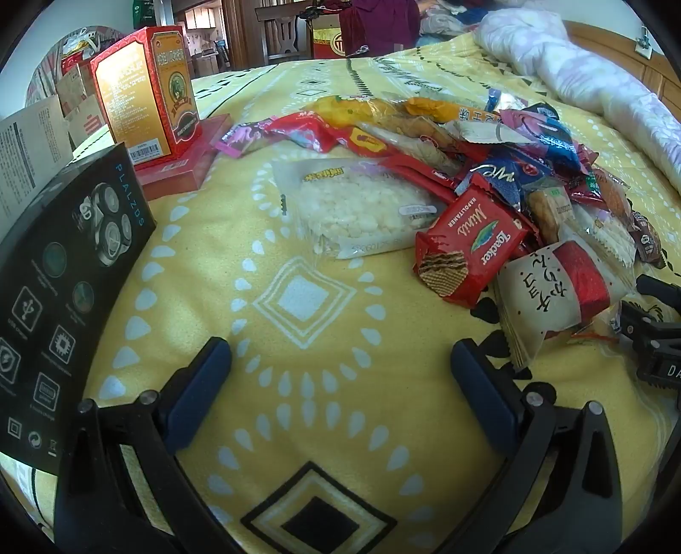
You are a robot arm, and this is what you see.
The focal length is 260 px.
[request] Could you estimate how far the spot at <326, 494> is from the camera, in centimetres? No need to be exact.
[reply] Close to 6 centimetres.
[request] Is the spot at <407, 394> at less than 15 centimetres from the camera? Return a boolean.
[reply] True
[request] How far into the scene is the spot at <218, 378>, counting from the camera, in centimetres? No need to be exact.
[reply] About 9 centimetres.
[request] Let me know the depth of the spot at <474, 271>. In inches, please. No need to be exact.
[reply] It's 4 inches away.
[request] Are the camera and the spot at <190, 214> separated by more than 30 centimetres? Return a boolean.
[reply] False
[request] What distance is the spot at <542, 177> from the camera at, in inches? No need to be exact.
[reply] It's about 5 inches away.
